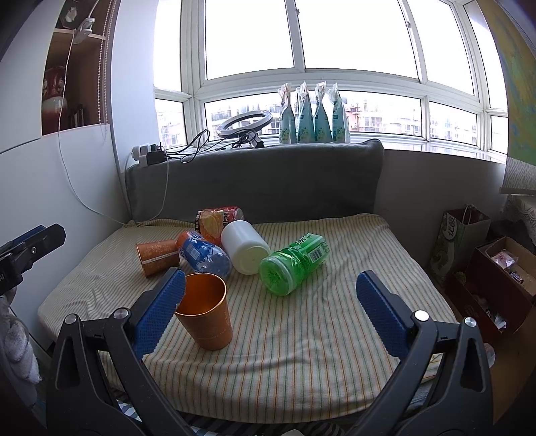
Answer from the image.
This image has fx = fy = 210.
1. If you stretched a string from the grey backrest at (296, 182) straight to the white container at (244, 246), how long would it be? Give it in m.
0.278 m
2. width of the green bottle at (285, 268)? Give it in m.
0.056 m
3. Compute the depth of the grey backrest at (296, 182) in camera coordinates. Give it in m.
0.553 m
